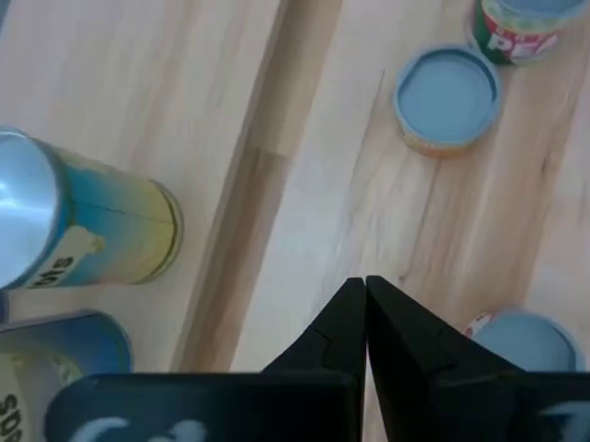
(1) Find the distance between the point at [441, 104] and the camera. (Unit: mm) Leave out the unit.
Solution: 245
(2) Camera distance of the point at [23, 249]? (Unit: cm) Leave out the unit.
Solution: 16.1
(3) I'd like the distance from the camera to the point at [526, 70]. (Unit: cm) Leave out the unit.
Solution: 26.3
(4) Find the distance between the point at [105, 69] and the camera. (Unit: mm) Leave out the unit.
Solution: 277
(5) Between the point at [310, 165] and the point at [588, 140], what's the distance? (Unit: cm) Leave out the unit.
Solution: 18.8
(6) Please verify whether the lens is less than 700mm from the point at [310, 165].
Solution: Yep
